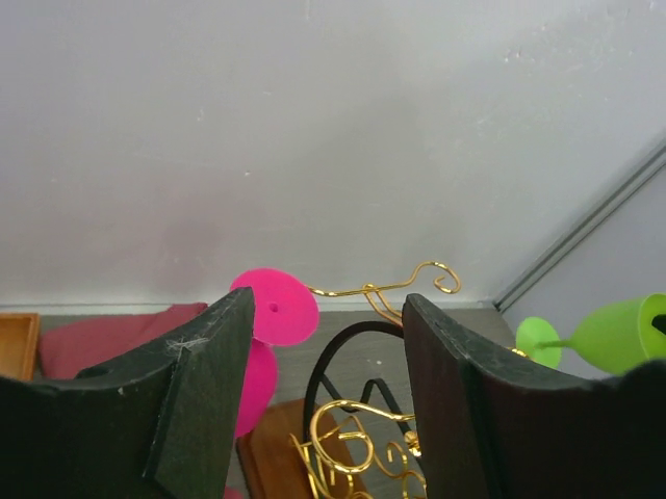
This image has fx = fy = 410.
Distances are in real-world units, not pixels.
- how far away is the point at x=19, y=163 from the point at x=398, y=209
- 463 millimeters
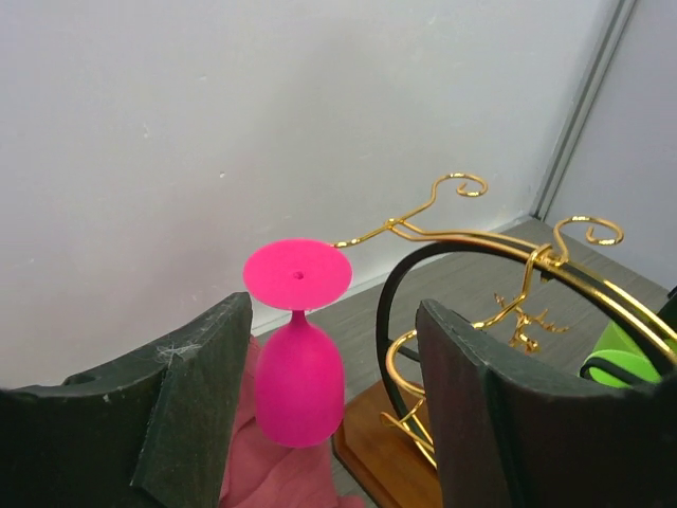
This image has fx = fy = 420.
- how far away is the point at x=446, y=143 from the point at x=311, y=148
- 247 millimeters
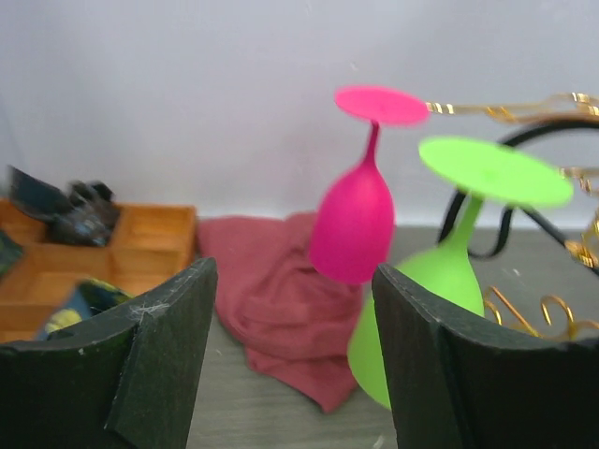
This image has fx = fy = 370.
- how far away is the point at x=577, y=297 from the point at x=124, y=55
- 677 millimeters
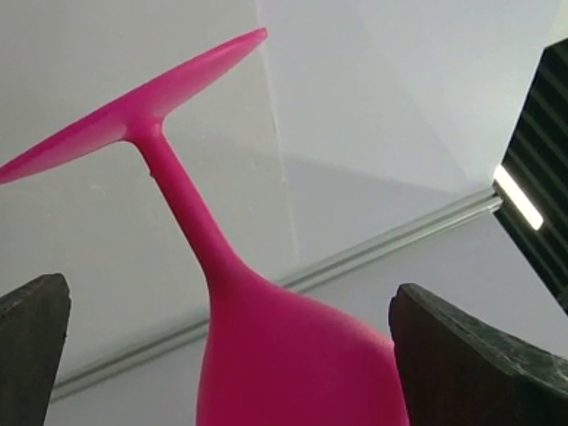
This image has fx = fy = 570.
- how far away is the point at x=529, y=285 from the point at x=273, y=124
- 552 millimeters
